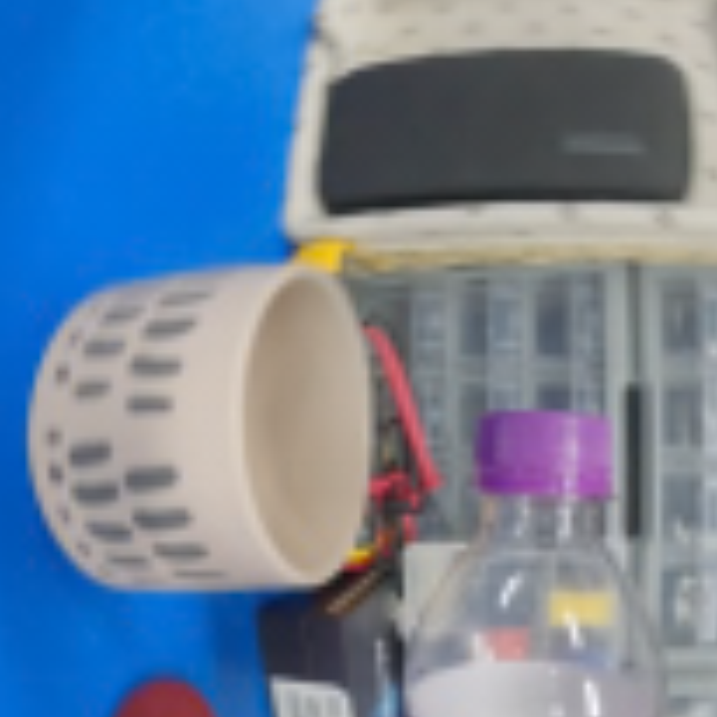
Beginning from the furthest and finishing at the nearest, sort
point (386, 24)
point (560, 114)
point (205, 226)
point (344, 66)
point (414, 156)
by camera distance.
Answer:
point (386, 24) → point (344, 66) → point (414, 156) → point (560, 114) → point (205, 226)

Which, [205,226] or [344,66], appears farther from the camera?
[344,66]

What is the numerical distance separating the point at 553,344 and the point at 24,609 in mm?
333

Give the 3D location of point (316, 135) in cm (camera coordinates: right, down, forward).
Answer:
(-3.3, -14.0, 36.3)

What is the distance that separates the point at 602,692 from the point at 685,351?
316 millimetres

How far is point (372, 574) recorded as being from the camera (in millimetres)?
331

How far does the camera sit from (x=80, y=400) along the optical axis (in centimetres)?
15.4

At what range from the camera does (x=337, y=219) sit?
0.343m

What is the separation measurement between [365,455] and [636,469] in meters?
0.223

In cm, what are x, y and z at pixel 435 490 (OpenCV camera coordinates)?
(5.0, 8.7, 39.3)

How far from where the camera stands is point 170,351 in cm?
14.7

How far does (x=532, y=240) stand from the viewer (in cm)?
33.0

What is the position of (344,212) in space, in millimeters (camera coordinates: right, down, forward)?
(-12, -87, 355)

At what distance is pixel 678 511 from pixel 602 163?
22.3cm

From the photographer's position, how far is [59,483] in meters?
0.156

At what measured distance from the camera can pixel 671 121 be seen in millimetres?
284

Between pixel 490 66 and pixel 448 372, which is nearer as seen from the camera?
pixel 490 66

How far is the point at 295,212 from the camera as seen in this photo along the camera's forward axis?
13.80 inches

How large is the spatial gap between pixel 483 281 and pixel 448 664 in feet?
1.068

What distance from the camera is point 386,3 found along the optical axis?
1.417 ft

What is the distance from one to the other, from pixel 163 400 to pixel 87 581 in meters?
0.092

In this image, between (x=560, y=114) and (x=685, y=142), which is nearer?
(x=685, y=142)

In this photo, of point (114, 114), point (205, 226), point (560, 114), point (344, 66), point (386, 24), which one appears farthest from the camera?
point (386, 24)
